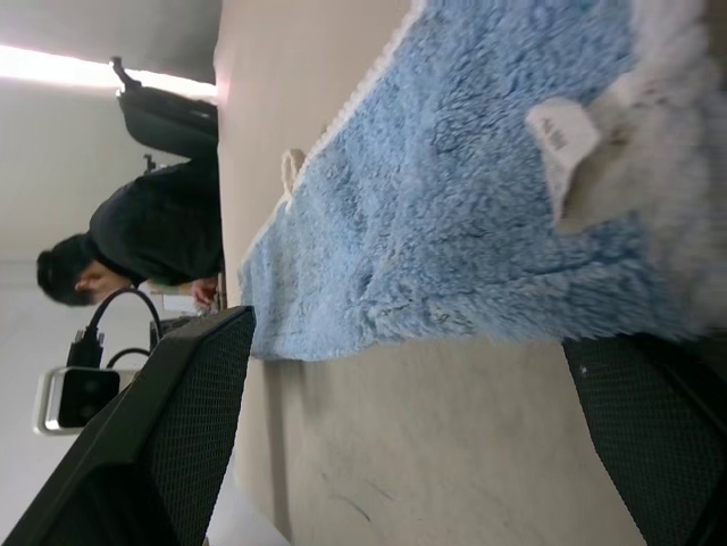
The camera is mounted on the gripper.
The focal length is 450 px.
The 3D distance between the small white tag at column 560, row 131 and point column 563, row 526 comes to 3in.
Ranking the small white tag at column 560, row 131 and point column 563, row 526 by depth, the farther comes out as point column 563, row 526.
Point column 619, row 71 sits 3in from the camera.
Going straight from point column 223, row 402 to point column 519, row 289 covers 2in.
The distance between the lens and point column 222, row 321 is 3in.
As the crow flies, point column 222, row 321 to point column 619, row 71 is 3in.
